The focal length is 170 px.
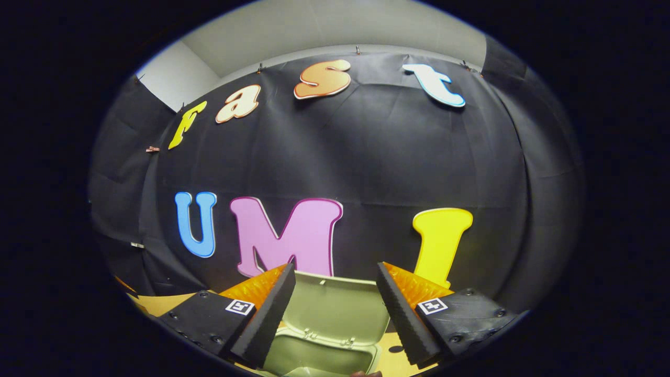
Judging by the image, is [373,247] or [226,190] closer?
[373,247]

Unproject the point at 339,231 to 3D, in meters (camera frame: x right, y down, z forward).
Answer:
(0.011, 0.094, 0.373)

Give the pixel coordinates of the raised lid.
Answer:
(337,309)

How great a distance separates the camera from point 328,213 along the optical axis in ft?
1.250

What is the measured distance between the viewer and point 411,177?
1.128 ft

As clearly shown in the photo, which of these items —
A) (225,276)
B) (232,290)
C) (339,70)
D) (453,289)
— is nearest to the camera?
(232,290)

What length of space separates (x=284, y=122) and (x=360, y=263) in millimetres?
478

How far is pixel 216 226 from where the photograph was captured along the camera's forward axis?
46.9 cm

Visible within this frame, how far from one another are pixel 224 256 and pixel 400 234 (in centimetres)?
56.5

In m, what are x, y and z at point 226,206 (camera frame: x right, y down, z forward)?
(-0.344, 0.040, 0.459)

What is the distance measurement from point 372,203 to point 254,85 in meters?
0.727

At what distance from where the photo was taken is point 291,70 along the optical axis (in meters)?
0.477

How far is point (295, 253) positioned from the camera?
1.290ft

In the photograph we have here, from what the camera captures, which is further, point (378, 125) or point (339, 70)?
point (339, 70)

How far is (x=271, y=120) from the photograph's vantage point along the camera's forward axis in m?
0.452

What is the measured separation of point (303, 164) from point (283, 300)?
1.180 ft

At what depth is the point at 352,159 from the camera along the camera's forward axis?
14.97 inches

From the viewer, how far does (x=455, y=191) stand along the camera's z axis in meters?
0.315
